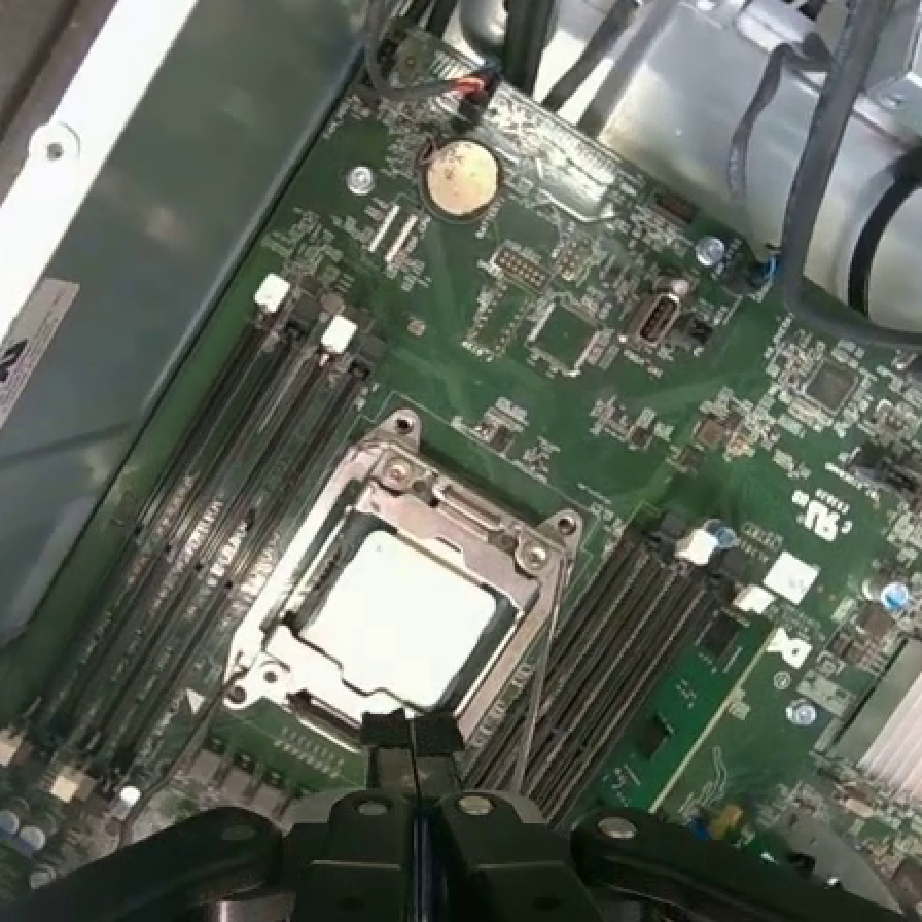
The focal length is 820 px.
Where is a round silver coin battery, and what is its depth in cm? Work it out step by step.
Position in the image: (457, 180)
Edge pixels: (462, 140), (462, 217)
Size in the image = 217 − 140 = 77 px
True size ≈ 2.1 cm
Distance from the camera = focal length × true size / size in the image = 820 × 2.1 / 77 = 22.4 cm
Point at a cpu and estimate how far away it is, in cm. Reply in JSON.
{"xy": [396, 620], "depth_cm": 23.5}
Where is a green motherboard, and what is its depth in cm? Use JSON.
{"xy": [571, 328], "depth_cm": 23.5}
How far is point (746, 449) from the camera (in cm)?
23.9
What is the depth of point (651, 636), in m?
0.239
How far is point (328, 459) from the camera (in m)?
0.237
